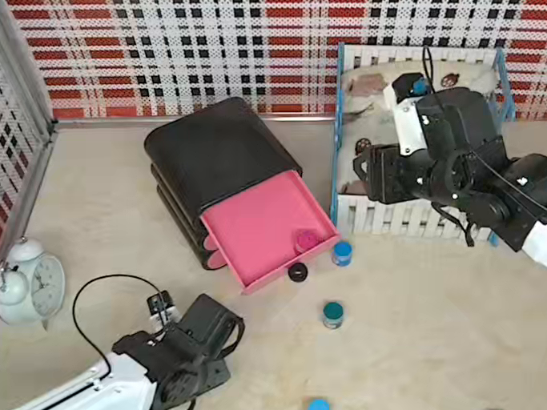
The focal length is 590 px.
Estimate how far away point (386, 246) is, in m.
1.046
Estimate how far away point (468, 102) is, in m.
0.558
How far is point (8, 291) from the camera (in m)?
0.852
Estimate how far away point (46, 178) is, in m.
1.137
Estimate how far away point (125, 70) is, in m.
1.213
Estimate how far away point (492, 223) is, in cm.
53.6
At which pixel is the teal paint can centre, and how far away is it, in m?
(332, 313), 0.941 m
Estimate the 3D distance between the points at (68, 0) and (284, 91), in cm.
45.7
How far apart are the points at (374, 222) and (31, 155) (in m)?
0.744
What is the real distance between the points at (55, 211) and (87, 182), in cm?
8.8
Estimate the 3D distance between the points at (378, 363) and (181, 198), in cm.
39.9
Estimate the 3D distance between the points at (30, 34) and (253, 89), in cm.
44.9
